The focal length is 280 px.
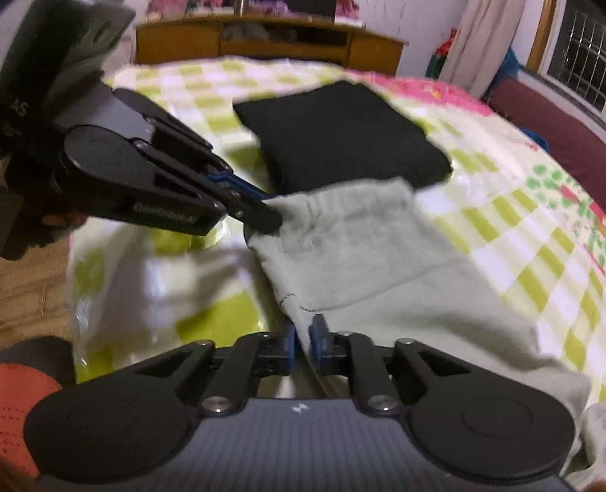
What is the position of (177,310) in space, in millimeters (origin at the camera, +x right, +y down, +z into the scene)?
(-84, 40, 180)

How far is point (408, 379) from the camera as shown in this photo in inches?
2.83

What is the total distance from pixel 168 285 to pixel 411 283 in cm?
17.5

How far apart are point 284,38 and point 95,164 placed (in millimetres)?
1456

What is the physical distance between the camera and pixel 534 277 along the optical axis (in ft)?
0.883

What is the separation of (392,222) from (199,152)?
0.152 meters

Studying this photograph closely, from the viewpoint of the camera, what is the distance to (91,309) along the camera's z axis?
0.169m

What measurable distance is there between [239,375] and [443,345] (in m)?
0.141

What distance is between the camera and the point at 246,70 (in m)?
0.604

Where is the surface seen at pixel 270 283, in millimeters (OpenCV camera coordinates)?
(-17, 19, 178)

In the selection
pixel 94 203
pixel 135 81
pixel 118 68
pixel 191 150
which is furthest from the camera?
pixel 118 68

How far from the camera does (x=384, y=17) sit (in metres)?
1.436

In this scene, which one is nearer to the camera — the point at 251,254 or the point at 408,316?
the point at 408,316

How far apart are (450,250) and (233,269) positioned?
169mm

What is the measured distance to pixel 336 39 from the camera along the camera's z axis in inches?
44.45

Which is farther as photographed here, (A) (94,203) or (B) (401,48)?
(B) (401,48)

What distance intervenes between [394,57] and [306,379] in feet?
5.426

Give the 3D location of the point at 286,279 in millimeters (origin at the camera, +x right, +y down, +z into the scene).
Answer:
(-7, 16, 174)

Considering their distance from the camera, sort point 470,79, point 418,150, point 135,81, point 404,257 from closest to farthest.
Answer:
1. point 404,257
2. point 418,150
3. point 135,81
4. point 470,79

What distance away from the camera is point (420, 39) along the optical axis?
165.9cm

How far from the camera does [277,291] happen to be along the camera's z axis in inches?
6.80

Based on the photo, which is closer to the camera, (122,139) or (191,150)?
(122,139)

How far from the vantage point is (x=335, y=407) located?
56 millimetres
